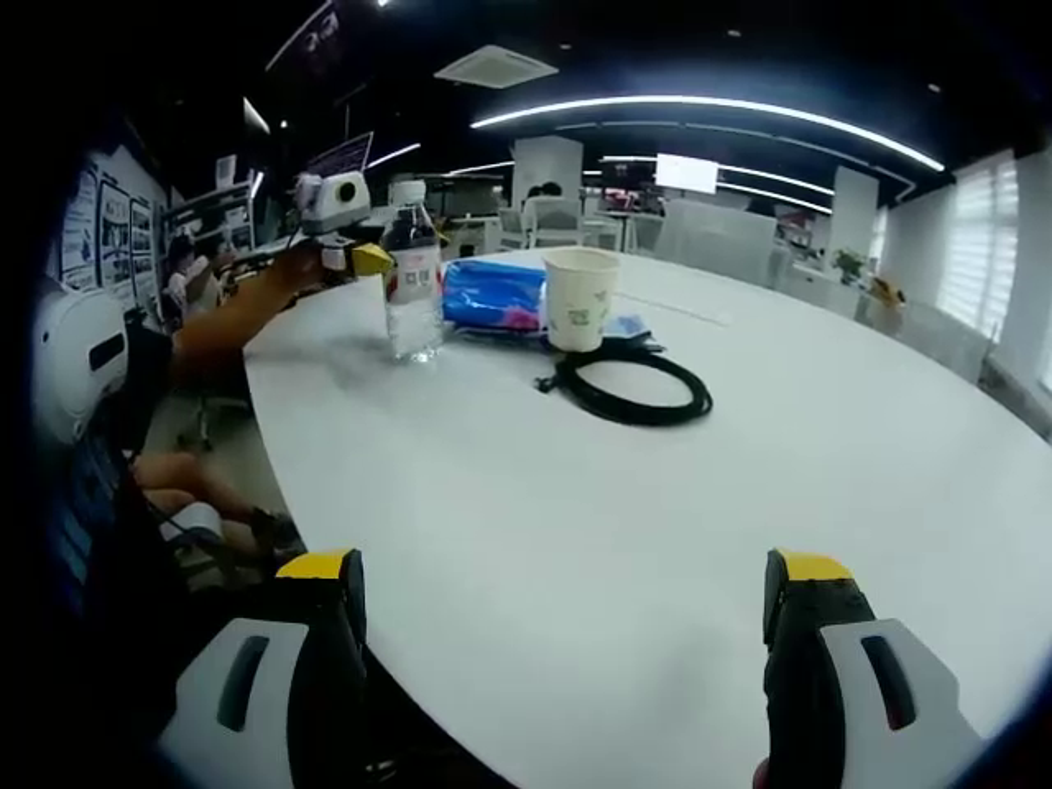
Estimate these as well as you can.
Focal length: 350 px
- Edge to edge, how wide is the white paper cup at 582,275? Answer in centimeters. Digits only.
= 5.9
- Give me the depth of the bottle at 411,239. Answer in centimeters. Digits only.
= 27.7
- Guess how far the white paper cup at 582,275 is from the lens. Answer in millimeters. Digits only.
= 276
